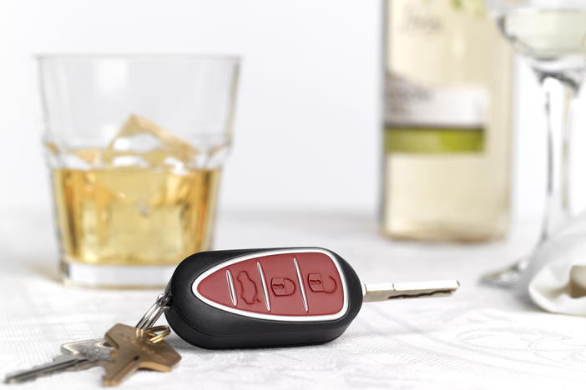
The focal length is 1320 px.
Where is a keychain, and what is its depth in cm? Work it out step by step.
Location: (239, 311)
Edges: (5, 381), (456, 281)
Apparent span = √((456 − 5)² + (381 − 281)²) = 462 px
Real span ≈ 15.5 cm
Distance = focal length × real span / apparent span = 1320 × 15.5 / 462 = 44.3 cm
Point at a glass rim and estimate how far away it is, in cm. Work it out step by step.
Location: (133, 56)
Edges: (32, 56), (240, 56)
Apparent span = 240 − 32 = 208 px
Real span ≈ 8.6 cm
Distance = focal length × real span / apparent span = 1320 × 8.6 / 208 = 54.6 cm
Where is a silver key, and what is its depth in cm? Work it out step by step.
Location: (68, 360)
Edges: (4, 381), (112, 347)
Apparent span = √((112 − 4)² + (381 − 347)²) = 113 px
Real span ≈ 3.7 cm
Distance = focal length × real span / apparent span = 1320 × 3.7 / 113 = 43.2 cm
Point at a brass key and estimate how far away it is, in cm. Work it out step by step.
Location: (137, 352)
Edges: (104, 365), (172, 347)
Apparent span = √((172 − 104)² + (365 − 347)²) = 70 px
Real span ≈ 2.3 cm
Distance = focal length × real span / apparent span = 1320 × 2.3 / 70 = 43.4 cm
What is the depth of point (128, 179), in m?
0.554
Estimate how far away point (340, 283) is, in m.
0.453
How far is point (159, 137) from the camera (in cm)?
55.5
